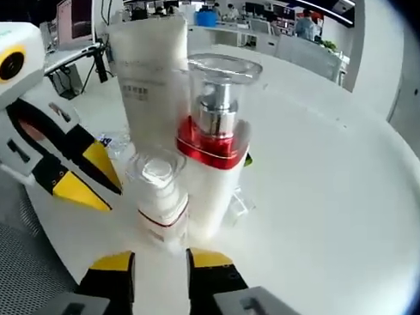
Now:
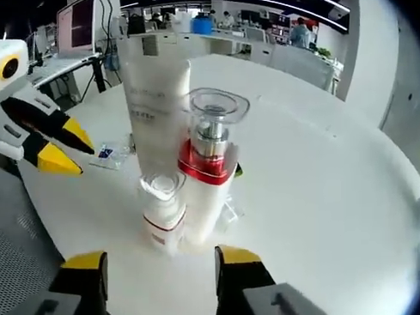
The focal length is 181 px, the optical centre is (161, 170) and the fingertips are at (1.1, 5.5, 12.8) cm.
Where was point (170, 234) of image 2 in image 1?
[169, 230]
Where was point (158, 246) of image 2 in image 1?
[157, 243]
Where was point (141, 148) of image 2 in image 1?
[135, 131]
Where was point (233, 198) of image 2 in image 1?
[242, 190]
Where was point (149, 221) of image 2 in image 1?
[145, 215]
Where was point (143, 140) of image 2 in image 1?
[137, 120]
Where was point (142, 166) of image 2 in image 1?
[138, 151]
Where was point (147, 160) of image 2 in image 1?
[144, 144]
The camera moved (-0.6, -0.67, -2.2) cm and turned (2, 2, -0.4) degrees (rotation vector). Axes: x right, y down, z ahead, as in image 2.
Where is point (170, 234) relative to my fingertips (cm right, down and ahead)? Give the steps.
In image 1: (169, 230)
Lens distortion: small
Without the rotation = (169, 230) rotated by (-2, -2, 0.4) degrees = (162, 237)
Parallax in x = 162 − 170 = -8 px, too small to triangulate
Estimated depth ≈ 13.9 cm
Right of the camera ≈ 0.7 cm
Down from the camera ≈ 5.2 cm
Offset = (right, down, depth) − fingertips = (0.7, 5.2, 13.9) − (1.1, 5.5, 12.8) = (-0.4, -0.3, 1.1) cm
Between the fingers? maybe
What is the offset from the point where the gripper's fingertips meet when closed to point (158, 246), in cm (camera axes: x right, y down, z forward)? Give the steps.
In image 1: (157, 243)
Lens distortion: small
Without the rotation = (157, 243) rotated by (-2, -2, 0.4) degrees = (150, 251)
Parallax in x = 150 − 158 = -8 px, too small to triangulate
Estimated depth ≈ 18.6 cm
Right of the camera ≈ -0.3 cm
Down from the camera ≈ 8.4 cm
Offset = (right, down, depth) − fingertips = (-0.3, 8.4, 18.6) − (1.1, 5.5, 12.8) = (-1.4, 2.9, 5.8) cm
Between the fingers? no
